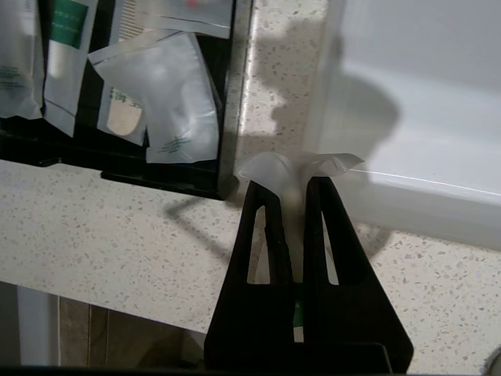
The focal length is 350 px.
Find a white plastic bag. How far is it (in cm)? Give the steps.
Pixel: (151, 65)
Endpoints: (138, 36), (181, 162)
Apparent size = sqrt((181 - 138)**2 + (162 - 36)**2) = 133 px
True size ~ 8.8 cm
Distance = focal length * true size / apparent size = 350 * 8.8 / 133 = 23.2 cm
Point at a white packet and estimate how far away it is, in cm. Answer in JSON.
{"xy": [14, 32], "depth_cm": 23.6}
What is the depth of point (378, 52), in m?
0.34
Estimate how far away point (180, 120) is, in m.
0.23
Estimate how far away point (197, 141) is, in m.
0.23
